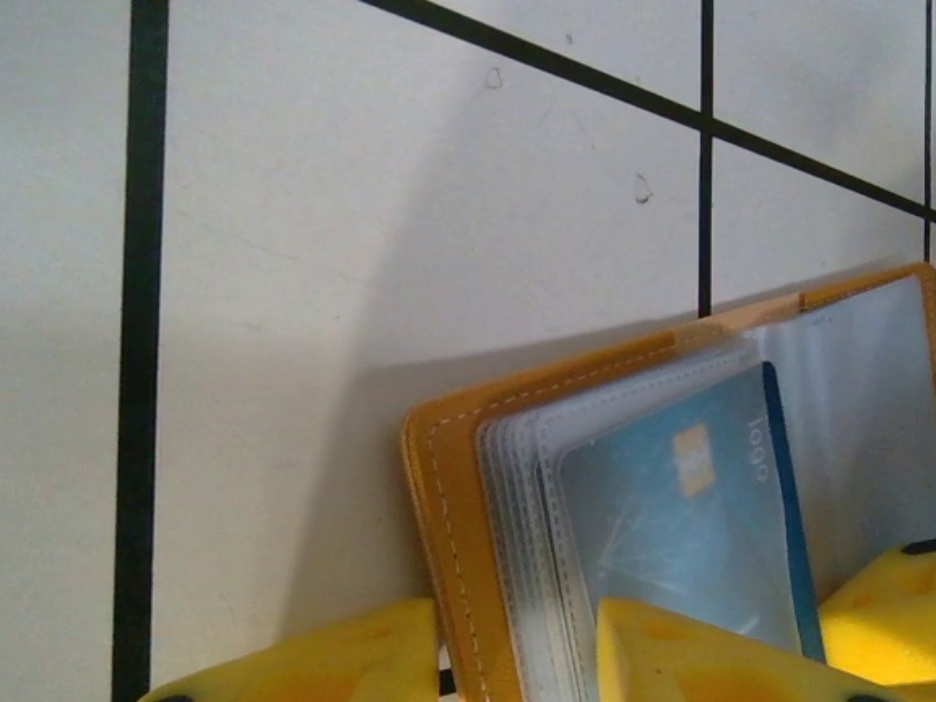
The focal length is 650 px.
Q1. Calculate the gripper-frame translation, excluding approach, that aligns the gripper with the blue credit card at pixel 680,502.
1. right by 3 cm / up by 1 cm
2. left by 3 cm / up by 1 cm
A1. 1

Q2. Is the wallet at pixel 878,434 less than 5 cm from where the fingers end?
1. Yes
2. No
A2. 2

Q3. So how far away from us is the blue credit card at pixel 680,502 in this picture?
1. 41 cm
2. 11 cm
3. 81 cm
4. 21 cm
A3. 2

